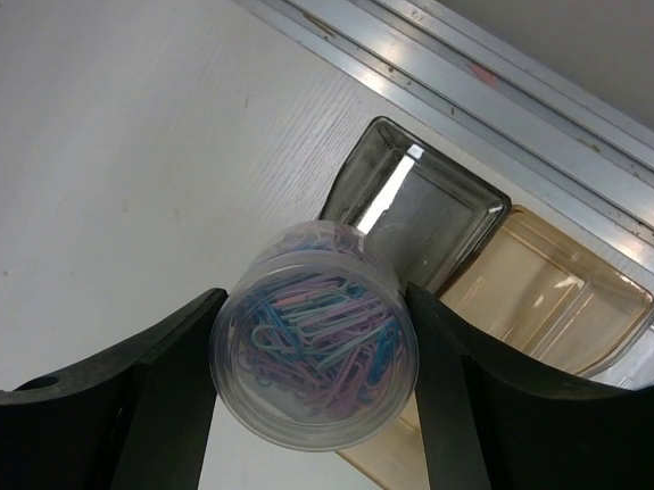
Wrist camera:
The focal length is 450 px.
[INFO] range the paper-clip tub @ (312,349) to the containers @ (422,218): 18 centimetres.
[INFO] lens-to-paper-clip tub @ (312,349) distance: 13 centimetres.
[INFO] the containers @ (422,218) z distance from camera: 28 centimetres.
[INFO] depth reading for the spot at pixel (230,262): 31 centimetres.
[INFO] the spot at pixel (140,115) z-depth: 32 centimetres.
[INFO] the spot at pixel (140,115) distance from the spot at pixel (540,126): 27 centimetres.
